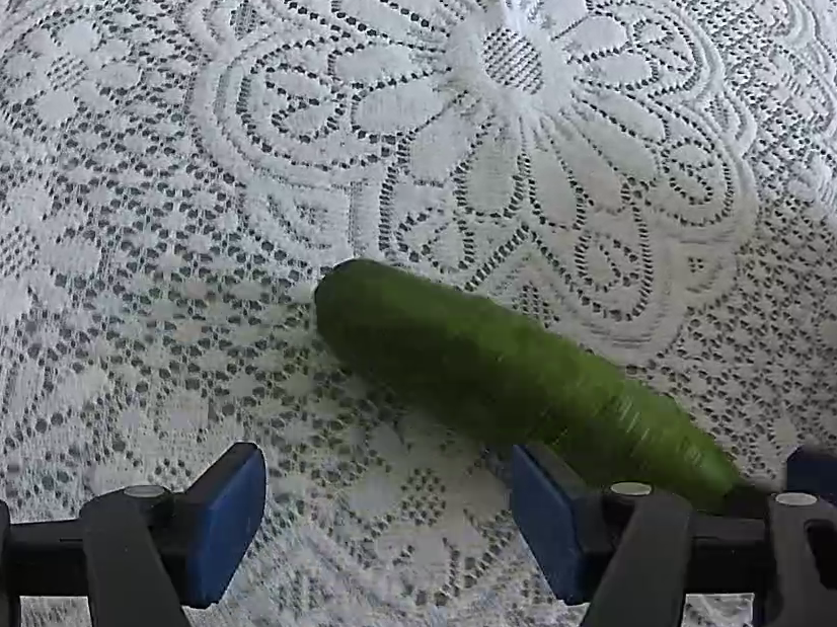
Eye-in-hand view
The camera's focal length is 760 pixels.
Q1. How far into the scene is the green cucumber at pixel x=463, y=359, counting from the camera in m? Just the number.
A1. 0.211

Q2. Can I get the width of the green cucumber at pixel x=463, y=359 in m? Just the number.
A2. 0.037

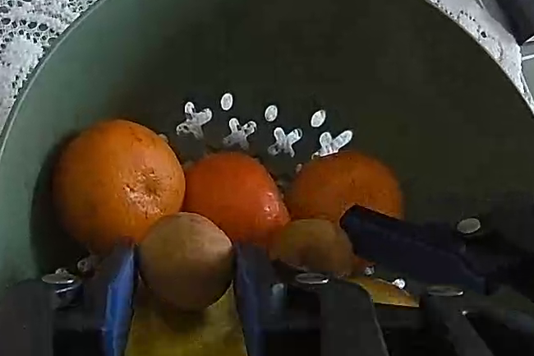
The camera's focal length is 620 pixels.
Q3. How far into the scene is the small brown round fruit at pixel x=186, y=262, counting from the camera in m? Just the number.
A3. 0.144

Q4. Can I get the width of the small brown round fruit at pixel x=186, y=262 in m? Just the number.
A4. 0.024

